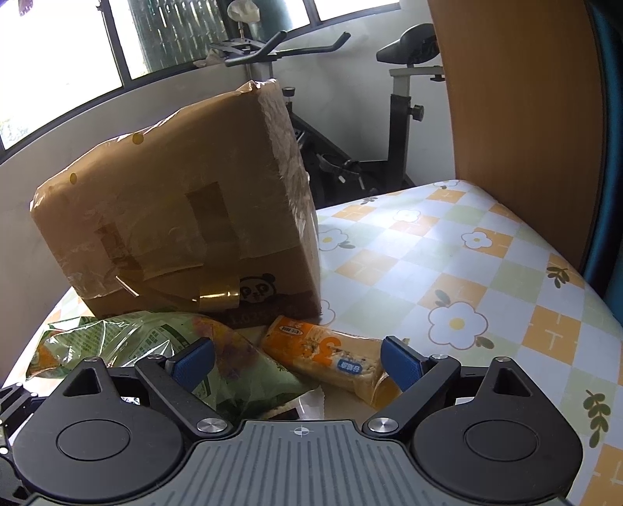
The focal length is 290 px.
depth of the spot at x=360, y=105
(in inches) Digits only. 45.5
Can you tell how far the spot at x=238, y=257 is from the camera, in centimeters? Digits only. 26.0
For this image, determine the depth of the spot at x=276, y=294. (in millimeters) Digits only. 288
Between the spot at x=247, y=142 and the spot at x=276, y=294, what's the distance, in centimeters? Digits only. 14.8
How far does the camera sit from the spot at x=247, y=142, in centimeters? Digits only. 20.1
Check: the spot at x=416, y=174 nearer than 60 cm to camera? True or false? False.
